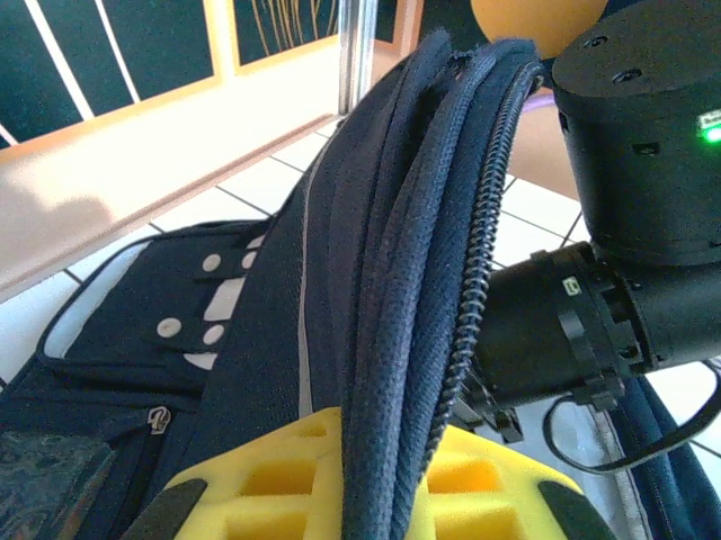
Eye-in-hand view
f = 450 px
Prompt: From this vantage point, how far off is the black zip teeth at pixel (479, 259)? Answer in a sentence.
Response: It's about 64 mm away.

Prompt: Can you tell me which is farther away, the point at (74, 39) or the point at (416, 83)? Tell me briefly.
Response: Looks like the point at (74, 39).

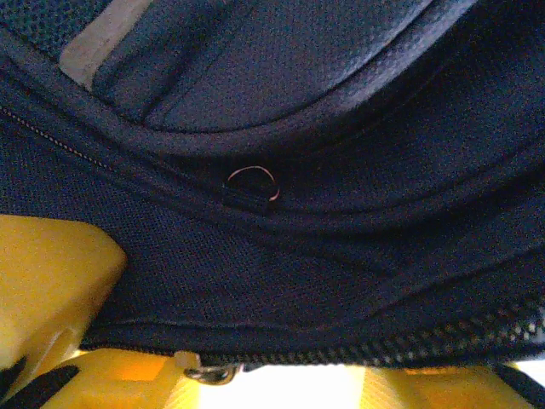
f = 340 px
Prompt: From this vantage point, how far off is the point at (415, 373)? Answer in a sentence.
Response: It's about 61 mm away.

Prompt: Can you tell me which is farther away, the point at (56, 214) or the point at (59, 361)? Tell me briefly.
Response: Looks like the point at (56, 214).

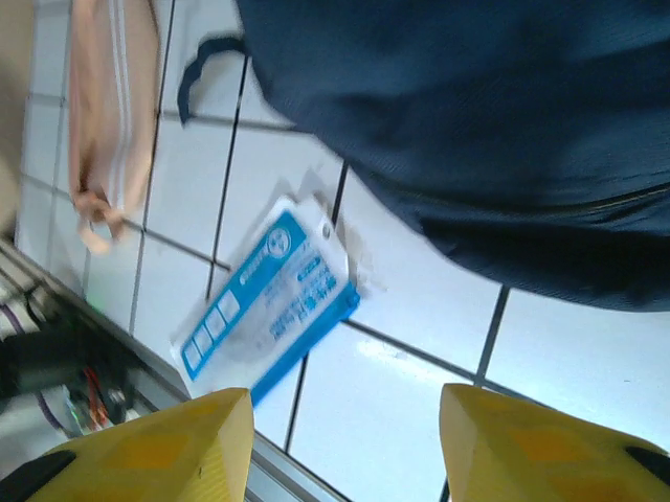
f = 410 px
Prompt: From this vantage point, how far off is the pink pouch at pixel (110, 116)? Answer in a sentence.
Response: It's about 363 mm away.

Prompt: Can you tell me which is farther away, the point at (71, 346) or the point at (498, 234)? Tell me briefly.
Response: Looks like the point at (71, 346).

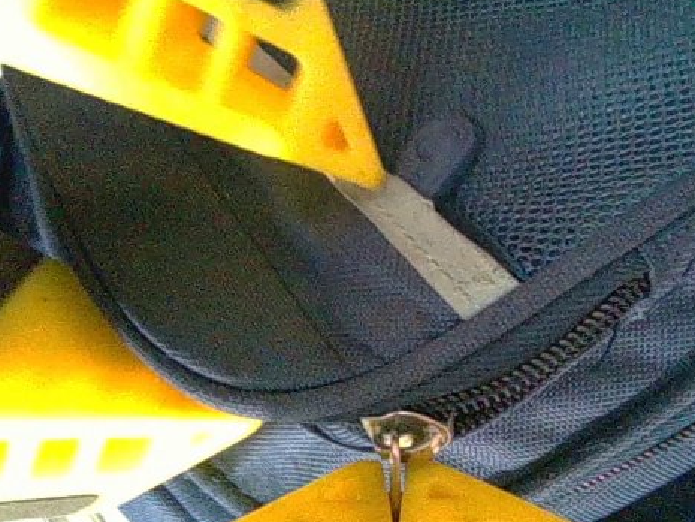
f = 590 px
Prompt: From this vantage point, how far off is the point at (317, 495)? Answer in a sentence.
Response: It's about 77 mm away.

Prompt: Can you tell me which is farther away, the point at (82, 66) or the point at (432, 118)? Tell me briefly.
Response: Looks like the point at (432, 118).

